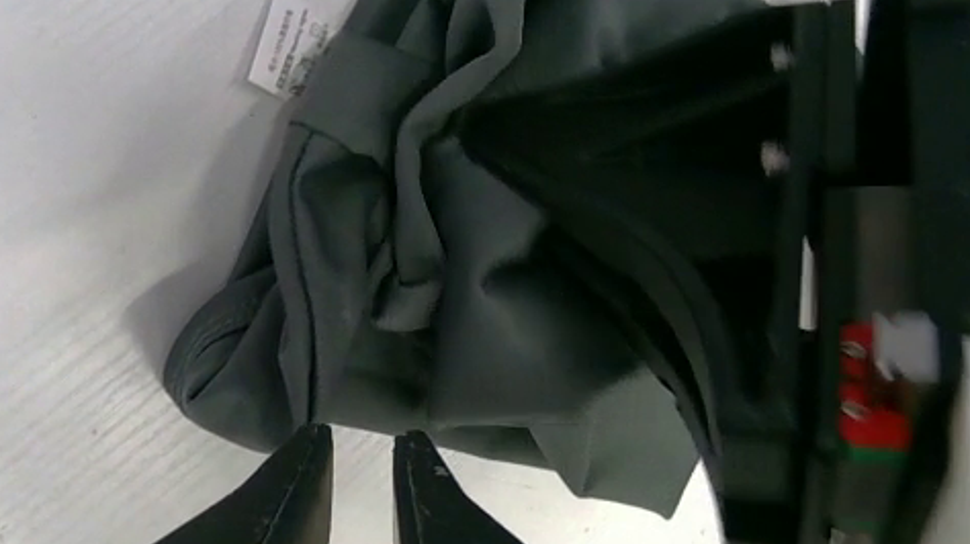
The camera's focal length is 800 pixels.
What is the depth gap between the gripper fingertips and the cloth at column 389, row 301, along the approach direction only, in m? 0.063 m
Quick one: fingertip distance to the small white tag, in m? 0.107 m
